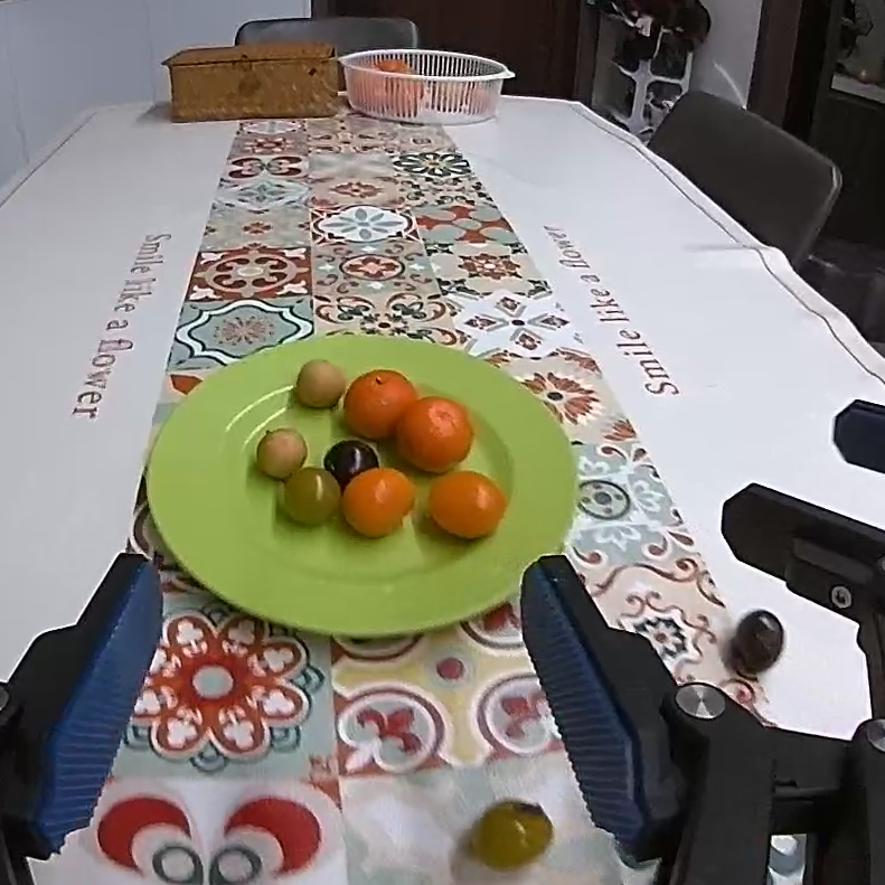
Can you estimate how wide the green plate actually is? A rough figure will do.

~216 mm

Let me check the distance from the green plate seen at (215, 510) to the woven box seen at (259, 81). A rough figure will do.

~810 mm

